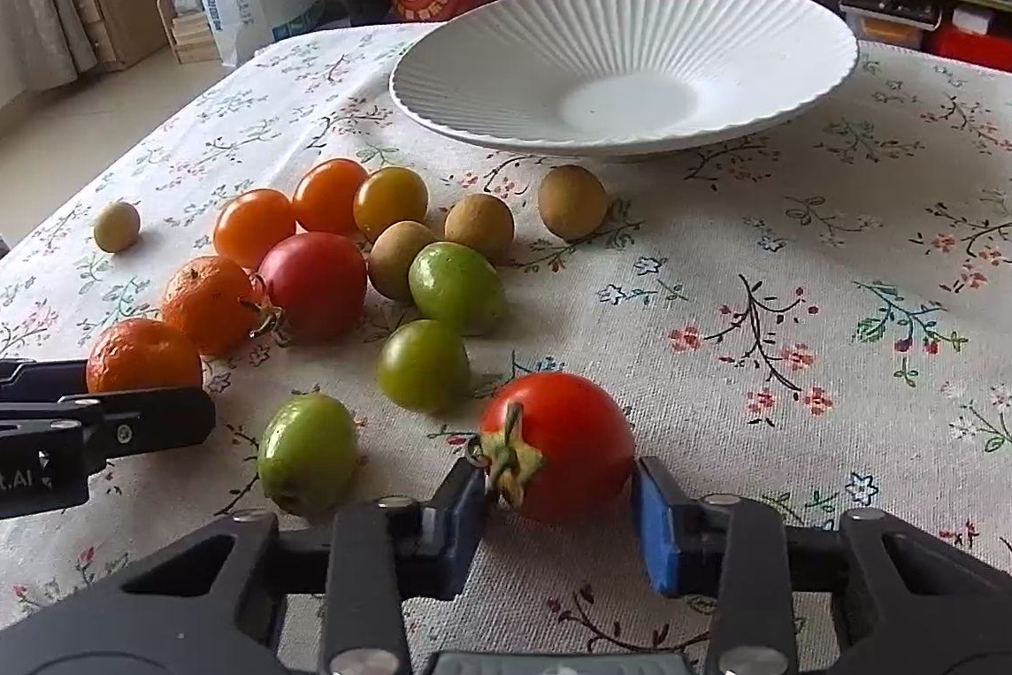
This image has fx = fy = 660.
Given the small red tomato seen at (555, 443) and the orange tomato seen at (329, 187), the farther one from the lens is the orange tomato.
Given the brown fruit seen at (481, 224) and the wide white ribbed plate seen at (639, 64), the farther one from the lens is the wide white ribbed plate.
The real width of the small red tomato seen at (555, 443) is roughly 2.9 centimetres.
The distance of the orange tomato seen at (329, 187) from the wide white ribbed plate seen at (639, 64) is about 17.0 centimetres.
